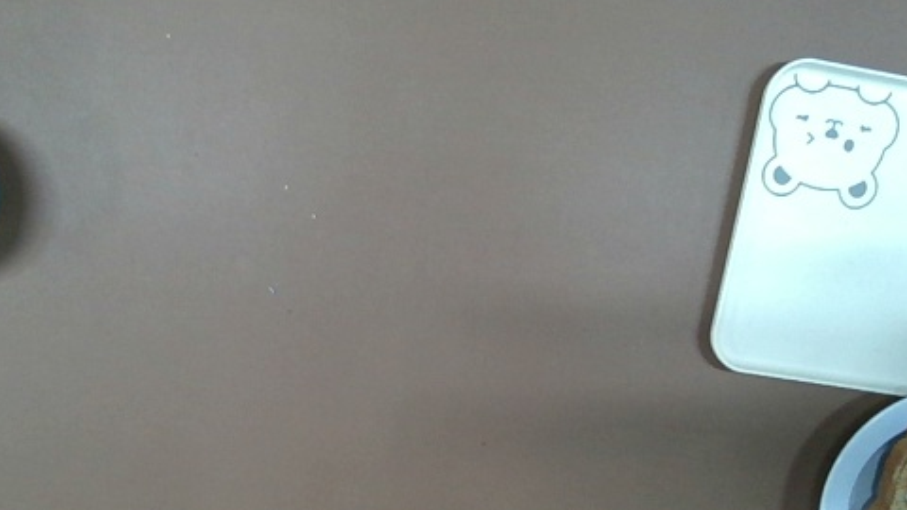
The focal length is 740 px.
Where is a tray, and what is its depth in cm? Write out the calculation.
Position in the image: (858, 261)
Edges: (846, 385), (891, 75)
Apparent size = sqrt((891 - 846)^2 + (385 - 75)^2) = 313 px
Actual size ≈ 26.7 cm
Depth = focal length * actual size / apparent size = 740 * 26.7 / 313 = 63.1 cm
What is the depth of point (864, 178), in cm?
62.3
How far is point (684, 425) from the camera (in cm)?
65.0
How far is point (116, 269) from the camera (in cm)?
60.1
